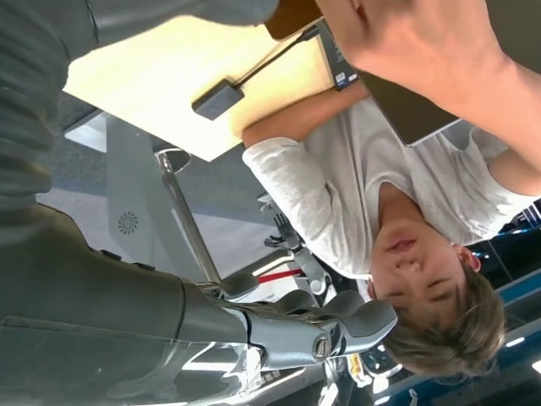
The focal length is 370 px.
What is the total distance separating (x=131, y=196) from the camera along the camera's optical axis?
1.518m

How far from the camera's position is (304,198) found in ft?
2.185

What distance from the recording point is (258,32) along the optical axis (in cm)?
48.9

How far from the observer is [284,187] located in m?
0.670

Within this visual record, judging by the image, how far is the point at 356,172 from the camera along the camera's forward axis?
66.9cm

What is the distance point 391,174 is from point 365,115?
0.419 ft

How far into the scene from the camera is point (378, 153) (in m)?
0.659

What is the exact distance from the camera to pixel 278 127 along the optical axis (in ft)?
2.230

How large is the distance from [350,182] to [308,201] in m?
0.088

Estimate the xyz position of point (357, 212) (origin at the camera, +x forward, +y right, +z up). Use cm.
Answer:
(66.2, 16.1, -1.8)

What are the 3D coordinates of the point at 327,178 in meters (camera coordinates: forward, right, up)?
(0.694, 0.111, 0.048)

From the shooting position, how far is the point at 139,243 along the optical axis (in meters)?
1.470

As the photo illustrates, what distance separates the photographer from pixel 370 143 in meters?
0.667

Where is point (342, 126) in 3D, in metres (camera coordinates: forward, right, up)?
(0.696, 0.141, 0.147)

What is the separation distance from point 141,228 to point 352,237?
41.16 inches
